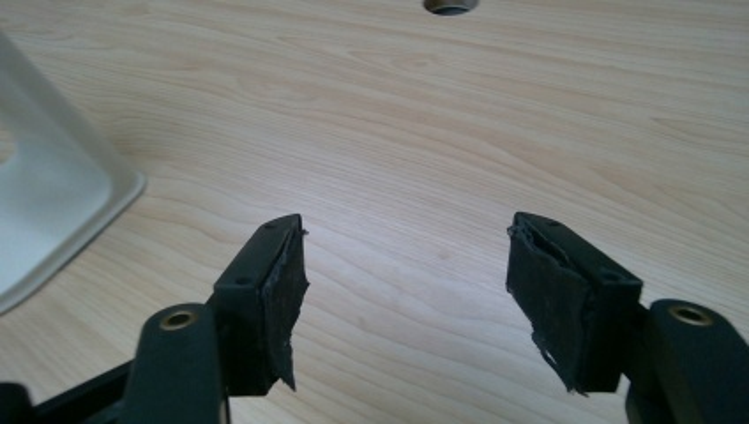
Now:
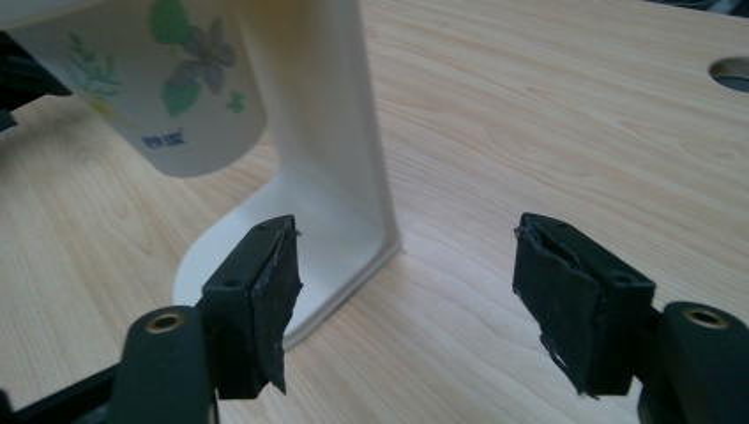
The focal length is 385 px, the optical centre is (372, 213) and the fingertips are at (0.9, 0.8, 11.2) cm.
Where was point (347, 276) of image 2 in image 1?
[79, 225]
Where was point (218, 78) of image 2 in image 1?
out of view
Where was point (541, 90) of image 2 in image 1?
[290, 37]
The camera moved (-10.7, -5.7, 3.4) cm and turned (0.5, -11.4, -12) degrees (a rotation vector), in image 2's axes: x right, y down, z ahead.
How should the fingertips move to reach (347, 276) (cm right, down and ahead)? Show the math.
Same point in image 1: (79, 225)
Lens distortion: small
Corrected for the turn = (79, 225) rotated by (-0.5, 11.4, 12) degrees = (188, 180)
Disparity in x = 188 - 347 = -159 px
Pixels from centre = 188 - 372 = -184 px
Depth = (focal length * move right - pixels from centre * move ahead) / disparity = (385 * (-10.7) - (-184) * 3.4) / (-159) = (-4119.5 - (-625.6)) / (-159) = -3493.9 / (-159) = 22.0 cm
Right of the camera = (x - centre x) * depth / focal length = (347 - 372) * 22.0 / 385 = -1.4 cm
Down from the camera = (y - centre y) * depth / focal length = (276 - 213) * 22.0 / 385 = 3.6 cm
From the fingertips = (right, down, depth) - fingertips = (-1.4, 3.6, 22.0) - (0.9, 0.8, 11.2) = (-2.3, 2.8, 10.8) cm
Between the fingers? no
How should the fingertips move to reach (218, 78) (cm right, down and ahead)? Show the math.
Same point in image 1: out of view, so can't triangulate
Estimated depth ≈ 15.3 cm
Right of the camera = (x - centre x) * depth / focal length = (218 - 372) * 15.3 / 385 = -6.1 cm
Down from the camera = (y - centre y) * depth / focal length = (78 - 213) * 15.3 / 385 = -5.4 cm
From the fingertips = (right, down, depth) - fingertips = (-6.1, -5.4, 15.3) - (0.9, 0.8, 11.2) = (-7.0, -6.2, 4.1) cm
Between the fingers? no
